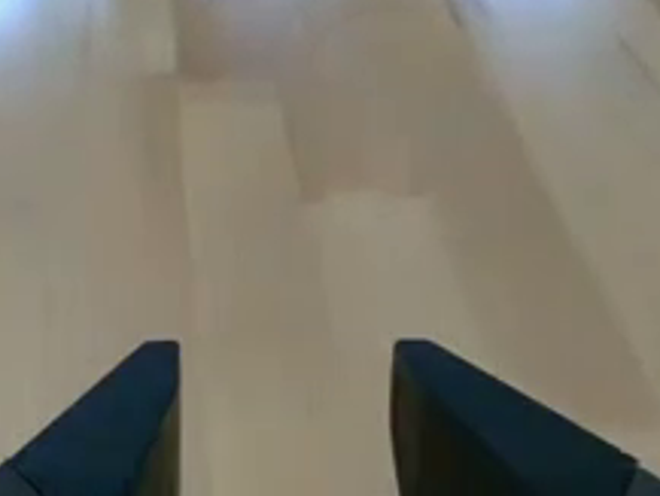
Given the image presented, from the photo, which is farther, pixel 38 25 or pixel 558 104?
pixel 38 25

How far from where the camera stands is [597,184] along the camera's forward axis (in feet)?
1.319

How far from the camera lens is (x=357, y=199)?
40.2 centimetres

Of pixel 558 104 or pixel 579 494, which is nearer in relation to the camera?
pixel 579 494

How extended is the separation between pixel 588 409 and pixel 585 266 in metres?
0.065

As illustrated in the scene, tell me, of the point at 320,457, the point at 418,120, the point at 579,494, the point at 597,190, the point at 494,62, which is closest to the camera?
the point at 579,494

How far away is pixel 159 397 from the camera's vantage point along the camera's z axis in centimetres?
8.8

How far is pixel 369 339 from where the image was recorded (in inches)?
13.65

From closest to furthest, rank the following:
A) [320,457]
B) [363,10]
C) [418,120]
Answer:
[320,457] → [418,120] → [363,10]

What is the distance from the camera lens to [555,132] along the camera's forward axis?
42.8 cm

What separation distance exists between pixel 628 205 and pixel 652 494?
331 millimetres

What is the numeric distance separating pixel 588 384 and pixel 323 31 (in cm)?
24.1

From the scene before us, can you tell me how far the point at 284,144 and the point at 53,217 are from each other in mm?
105

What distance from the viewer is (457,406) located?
9.0cm

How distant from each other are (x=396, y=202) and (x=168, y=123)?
0.117 m

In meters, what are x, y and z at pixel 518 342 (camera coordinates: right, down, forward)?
(0.061, 0.031, 0.344)

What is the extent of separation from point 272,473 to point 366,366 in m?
0.052

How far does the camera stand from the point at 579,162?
1.352 ft

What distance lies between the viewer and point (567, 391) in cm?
32.9

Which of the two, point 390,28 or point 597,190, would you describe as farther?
point 390,28

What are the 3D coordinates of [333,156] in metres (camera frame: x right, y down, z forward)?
(0.000, -0.039, 0.423)

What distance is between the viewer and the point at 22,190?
16.38 inches

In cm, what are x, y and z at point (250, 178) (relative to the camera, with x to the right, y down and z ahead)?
(-3.5, -3.0, 41.5)
